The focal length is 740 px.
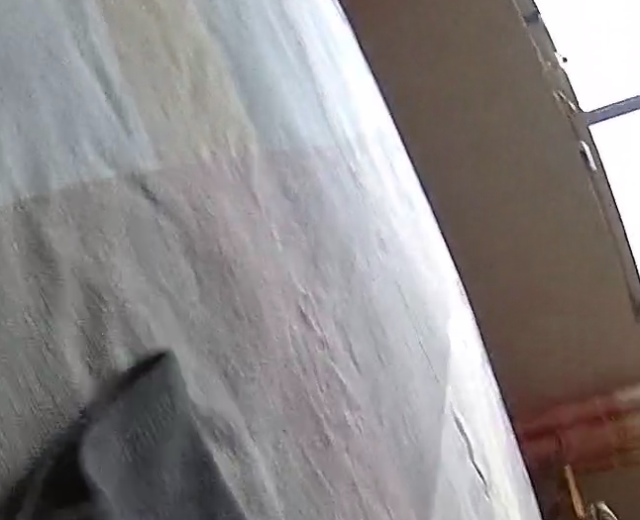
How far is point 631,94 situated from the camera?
2.297 m

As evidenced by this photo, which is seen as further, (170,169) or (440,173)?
(440,173)

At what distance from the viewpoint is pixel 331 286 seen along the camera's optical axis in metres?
0.356

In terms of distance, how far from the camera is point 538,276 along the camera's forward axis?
2327 millimetres

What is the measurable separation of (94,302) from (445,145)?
2.217m

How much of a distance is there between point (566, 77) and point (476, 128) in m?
0.356

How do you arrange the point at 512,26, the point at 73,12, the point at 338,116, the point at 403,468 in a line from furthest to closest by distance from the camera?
1. the point at 512,26
2. the point at 338,116
3. the point at 403,468
4. the point at 73,12

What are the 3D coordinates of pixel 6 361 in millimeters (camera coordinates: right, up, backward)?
(-58, -17, -127)

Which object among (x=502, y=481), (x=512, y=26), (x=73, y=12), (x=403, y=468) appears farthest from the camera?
(x=512, y=26)

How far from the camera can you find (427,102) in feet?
7.496

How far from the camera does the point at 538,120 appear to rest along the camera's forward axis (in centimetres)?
226.7

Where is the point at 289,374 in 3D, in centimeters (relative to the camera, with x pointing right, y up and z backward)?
(-1.1, -4.1, -25.9)

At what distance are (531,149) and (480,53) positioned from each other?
1.112 feet

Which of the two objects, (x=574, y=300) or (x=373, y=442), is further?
(x=574, y=300)

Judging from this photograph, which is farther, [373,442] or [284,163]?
[284,163]

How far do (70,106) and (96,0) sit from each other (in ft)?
0.210

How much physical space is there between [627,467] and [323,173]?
2.222m

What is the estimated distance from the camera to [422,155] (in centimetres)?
230.9

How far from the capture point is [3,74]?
163 mm

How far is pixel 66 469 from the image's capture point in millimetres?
126

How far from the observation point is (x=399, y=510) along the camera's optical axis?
12.77 inches

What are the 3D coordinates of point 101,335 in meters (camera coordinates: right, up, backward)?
(-0.049, -0.016, -0.160)

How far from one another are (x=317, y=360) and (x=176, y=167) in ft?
0.332
